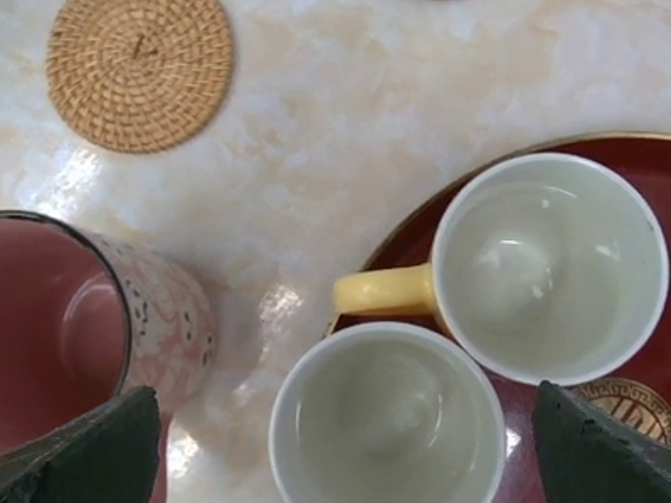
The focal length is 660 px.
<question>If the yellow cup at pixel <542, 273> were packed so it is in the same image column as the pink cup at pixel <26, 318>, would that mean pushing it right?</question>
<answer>no</answer>
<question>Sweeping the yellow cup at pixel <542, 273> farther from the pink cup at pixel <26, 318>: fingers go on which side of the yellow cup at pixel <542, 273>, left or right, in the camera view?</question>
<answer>left</answer>
